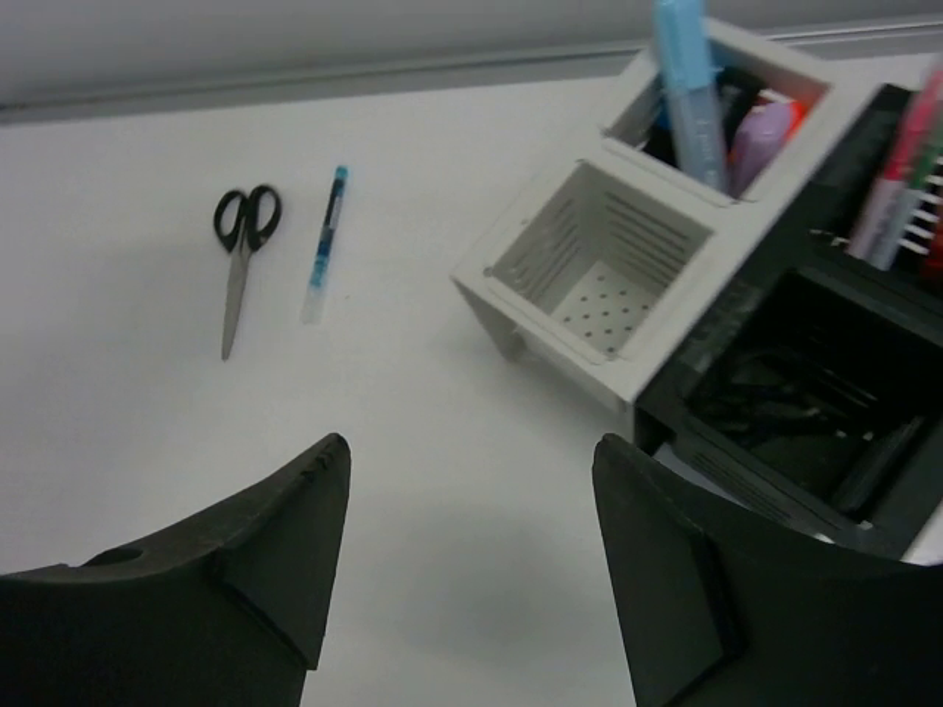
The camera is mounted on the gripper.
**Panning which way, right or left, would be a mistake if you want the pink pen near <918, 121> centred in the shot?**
Left.

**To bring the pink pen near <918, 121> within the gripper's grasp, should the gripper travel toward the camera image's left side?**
No.

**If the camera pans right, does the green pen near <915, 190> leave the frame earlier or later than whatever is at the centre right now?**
Later.

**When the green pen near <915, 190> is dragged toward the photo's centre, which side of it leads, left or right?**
Left.

